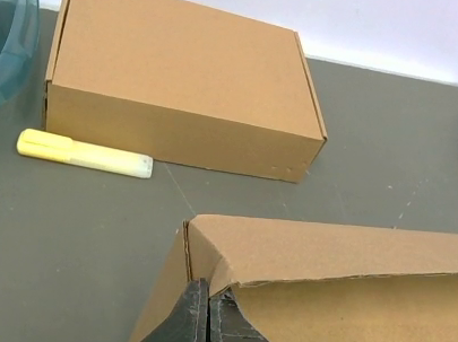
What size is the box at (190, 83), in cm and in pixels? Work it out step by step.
Physical size ≈ 25.9 cm
Edges: (52, 49), (321, 116)
Apparent size = √((321 − 52)² + (116 − 49)²) = 277 px
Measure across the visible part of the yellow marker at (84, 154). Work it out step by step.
Physical size ≈ 11.6 cm
Edges: (18, 140), (151, 168)
Apparent size = √((151 − 18)² + (168 − 140)²) = 136 px
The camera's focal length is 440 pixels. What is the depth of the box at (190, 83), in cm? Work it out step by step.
Depth = focal length × physical size ÷ apparent size = 440 × 25.9 ÷ 277 = 41.1 cm
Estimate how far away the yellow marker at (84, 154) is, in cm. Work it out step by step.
Depth = focal length × physical size ÷ apparent size = 440 × 11.6 ÷ 136 = 37.5 cm
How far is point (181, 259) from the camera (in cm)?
17.5
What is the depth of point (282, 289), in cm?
19.9
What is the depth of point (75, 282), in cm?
33.8
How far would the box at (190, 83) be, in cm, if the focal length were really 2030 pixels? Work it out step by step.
Depth = focal length × physical size ÷ apparent size = 2030 × 25.9 ÷ 277 = 189.8 cm
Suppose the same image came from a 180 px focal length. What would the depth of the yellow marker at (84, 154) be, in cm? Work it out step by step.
Depth = focal length × physical size ÷ apparent size = 180 × 11.6 ÷ 136 = 15.4 cm
